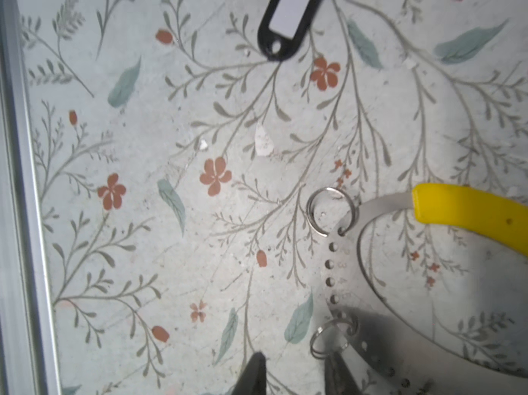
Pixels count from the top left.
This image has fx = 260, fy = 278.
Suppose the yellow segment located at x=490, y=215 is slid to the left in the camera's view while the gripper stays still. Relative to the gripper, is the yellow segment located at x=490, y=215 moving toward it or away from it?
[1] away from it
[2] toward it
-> [2]
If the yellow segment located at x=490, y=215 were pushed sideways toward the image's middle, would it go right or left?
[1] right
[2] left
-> [2]
